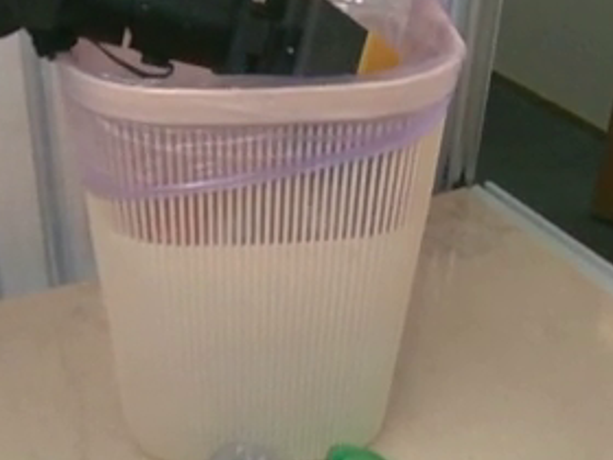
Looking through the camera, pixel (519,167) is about 2.82 m away.
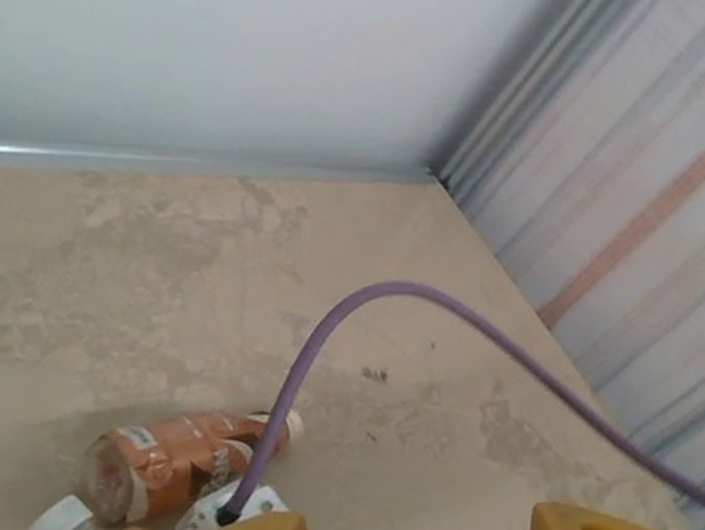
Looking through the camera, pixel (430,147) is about 1.10 m away.
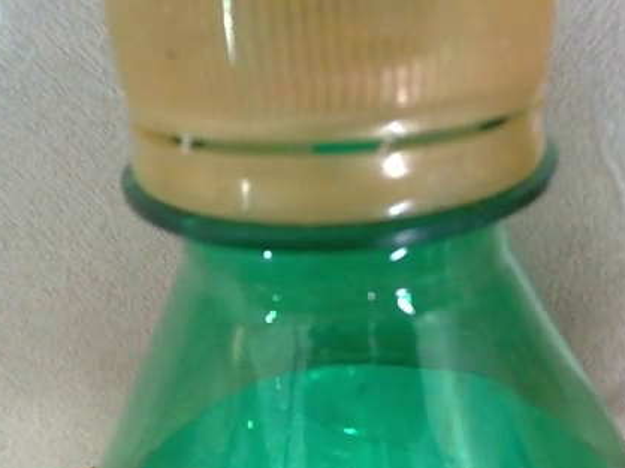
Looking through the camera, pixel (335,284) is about 0.07 m away.
